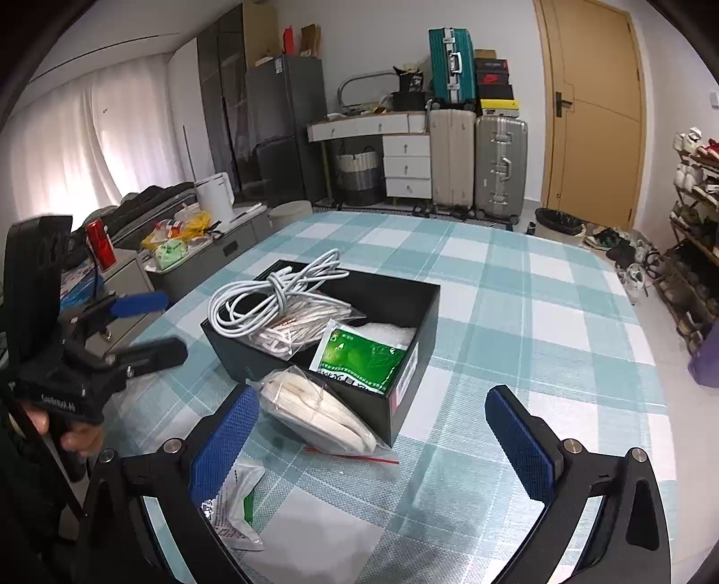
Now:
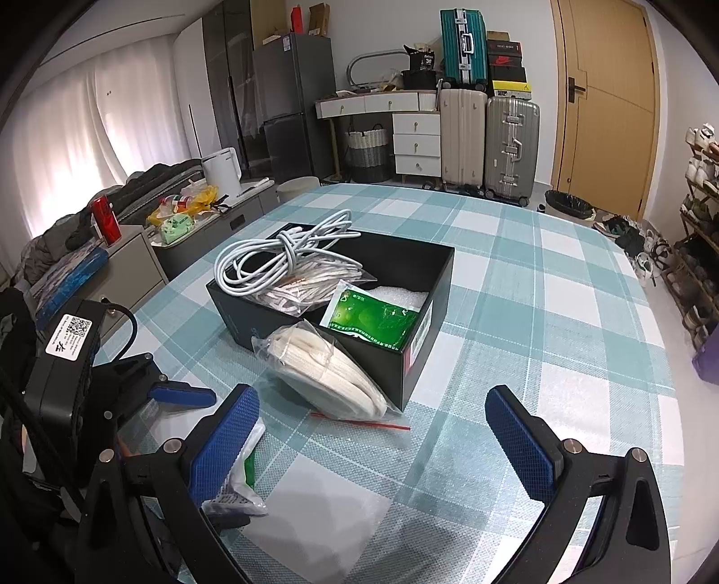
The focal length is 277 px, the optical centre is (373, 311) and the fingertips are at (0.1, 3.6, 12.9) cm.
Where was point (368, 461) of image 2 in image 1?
[360, 493]
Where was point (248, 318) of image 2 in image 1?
[242, 359]
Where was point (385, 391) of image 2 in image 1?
[374, 429]
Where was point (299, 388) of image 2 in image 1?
[293, 427]
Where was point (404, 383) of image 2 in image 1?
[391, 422]
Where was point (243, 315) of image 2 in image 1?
[237, 355]
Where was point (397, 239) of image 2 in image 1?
[383, 277]
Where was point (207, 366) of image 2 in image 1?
[203, 400]
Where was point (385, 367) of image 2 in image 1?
[372, 409]
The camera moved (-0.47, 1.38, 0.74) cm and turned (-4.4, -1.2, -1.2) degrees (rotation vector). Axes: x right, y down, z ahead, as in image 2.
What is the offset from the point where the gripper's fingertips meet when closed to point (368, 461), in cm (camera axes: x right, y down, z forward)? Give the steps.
Same point in image 1: (360, 493)
Lens distortion: too large to triangulate
Depth by eye ~ 16.4 cm
Right of the camera ~ -0.3 cm
Down from the camera ~ 10.0 cm
From the fingertips = (right, down, depth) - fingertips = (-0.3, 10.0, 16.4) - (0.1, 3.6, 12.9) = (-0.4, 6.4, 3.5) cm
Between the fingers? no
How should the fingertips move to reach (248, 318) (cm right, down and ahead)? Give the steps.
Same point in image 1: (242, 359)
Lens distortion: too large to triangulate
Depth by eye ~ 19.6 cm
Right of the camera ~ -9.5 cm
Down from the camera ~ 0.6 cm
From the fingertips = (right, down, depth) - fingertips = (-9.5, 0.6, 19.6) - (0.1, 3.6, 12.9) = (-9.6, -3.0, 6.7) cm
Between the fingers? no
